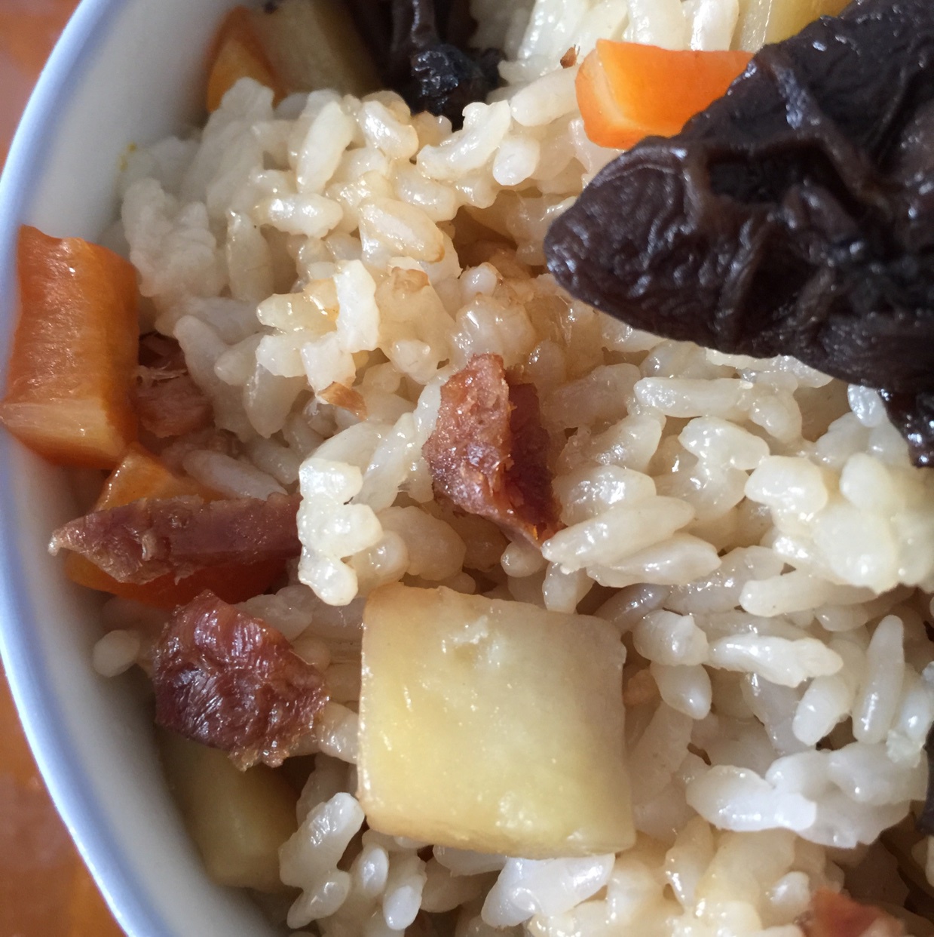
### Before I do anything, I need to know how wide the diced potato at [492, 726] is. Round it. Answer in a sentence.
Side to side, the width of the diced potato at [492, 726] is about 2 cm.

